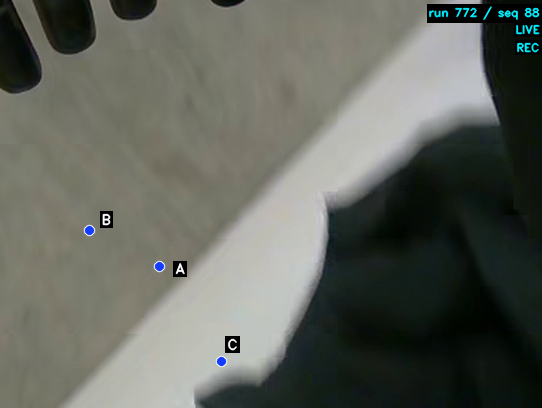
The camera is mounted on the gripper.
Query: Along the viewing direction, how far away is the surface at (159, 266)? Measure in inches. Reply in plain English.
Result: The surface at (159, 266) has a depth from the camera of 27.3 inches.
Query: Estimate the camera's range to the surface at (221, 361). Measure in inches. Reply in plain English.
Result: From the viewpoint of this photo, the surface at (221, 361) is 18.5 inches away.
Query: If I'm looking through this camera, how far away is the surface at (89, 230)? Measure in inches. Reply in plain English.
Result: Seen from the camera, the surface at (89, 230) lies at a depth of 25.9 inches.
